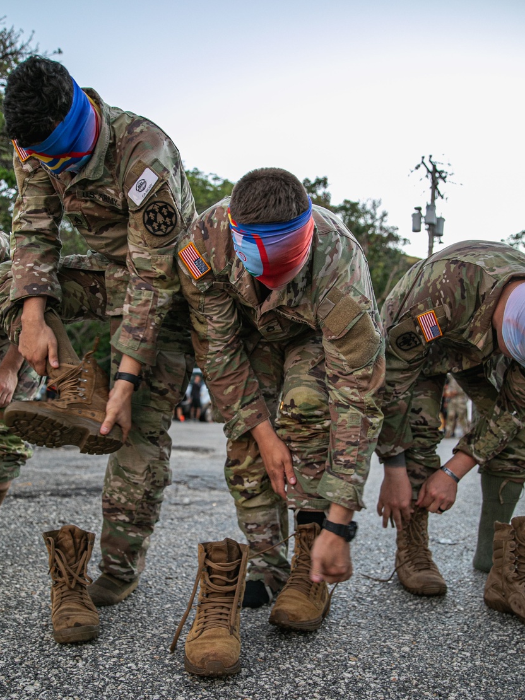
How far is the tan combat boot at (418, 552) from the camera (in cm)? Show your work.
Edges: (414, 507), (436, 595)
Real span ≈ 38.9 cm
Span in the image = √((436 - 414)² + (595 - 507)²) = 91 px
Focal length ≈ 650 px
Depth = focal length × real span / span in the image = 650 × 38.9 / 91 = 277.9 cm
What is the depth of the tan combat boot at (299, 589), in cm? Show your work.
Edges: (318, 524), (286, 628)
Real span ≈ 36.8 cm
Span in the image = √((318 - 286)² + (628 - 524)²) = 109 px
Depth = focal length × real span / span in the image = 650 × 36.8 / 109 = 219.4 cm
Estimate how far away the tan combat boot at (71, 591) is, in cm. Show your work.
Edges: (68, 525), (79, 641)
Real span ≈ 39.4 cm
Span in the image = √((79 - 68)² + (641 - 525)²) = 117 px
Depth = focal length × real span / span in the image = 650 × 39.4 / 117 = 218.9 cm
